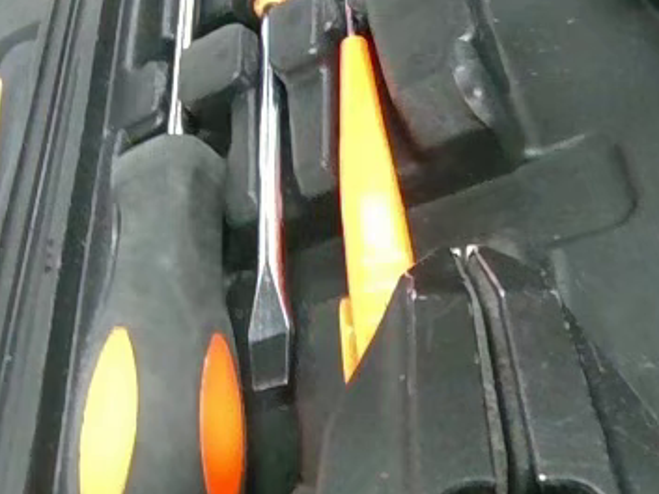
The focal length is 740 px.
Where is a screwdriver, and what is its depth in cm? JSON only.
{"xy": [154, 457], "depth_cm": 9.9}
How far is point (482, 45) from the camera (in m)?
0.127
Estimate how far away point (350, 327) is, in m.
0.110
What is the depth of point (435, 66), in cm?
12.5
